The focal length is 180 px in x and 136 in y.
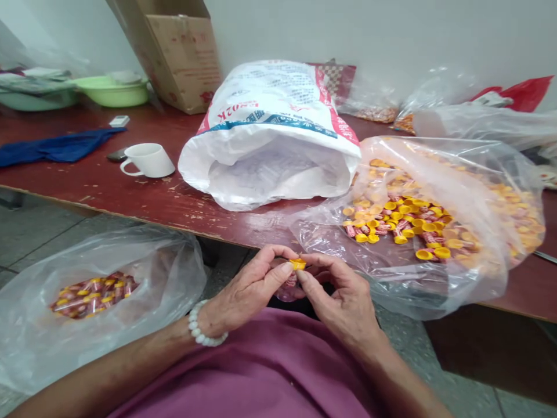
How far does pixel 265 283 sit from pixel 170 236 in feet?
1.528

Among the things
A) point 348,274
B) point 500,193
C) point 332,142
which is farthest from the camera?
point 500,193

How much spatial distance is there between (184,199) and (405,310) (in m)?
0.553

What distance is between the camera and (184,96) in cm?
83.7

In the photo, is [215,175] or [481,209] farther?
[215,175]

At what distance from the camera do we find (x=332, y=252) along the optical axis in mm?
359

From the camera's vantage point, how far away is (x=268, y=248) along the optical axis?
0.753 ft

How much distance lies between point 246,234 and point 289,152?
1.278 ft

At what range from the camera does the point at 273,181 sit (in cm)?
52.2

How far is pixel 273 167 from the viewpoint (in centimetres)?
58.8

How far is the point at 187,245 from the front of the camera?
590 mm

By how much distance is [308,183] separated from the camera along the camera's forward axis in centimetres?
51.7

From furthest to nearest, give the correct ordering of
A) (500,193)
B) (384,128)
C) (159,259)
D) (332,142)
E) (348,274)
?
(384,128)
(159,259)
(500,193)
(332,142)
(348,274)

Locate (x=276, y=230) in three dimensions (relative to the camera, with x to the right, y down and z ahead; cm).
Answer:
(-0.5, 6.4, 41.1)

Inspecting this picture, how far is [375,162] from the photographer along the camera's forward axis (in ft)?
1.667

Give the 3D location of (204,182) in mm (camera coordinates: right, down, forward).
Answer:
(-196, -93, 480)

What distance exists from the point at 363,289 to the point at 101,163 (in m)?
0.848

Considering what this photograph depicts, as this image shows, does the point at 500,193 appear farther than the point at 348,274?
Yes

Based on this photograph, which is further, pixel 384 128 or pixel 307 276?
pixel 384 128

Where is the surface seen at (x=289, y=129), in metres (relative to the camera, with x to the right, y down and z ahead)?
(0.023, -0.226, 0.388)

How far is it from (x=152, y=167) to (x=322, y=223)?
508 millimetres

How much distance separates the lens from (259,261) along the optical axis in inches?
8.31

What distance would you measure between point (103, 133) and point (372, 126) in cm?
125.2
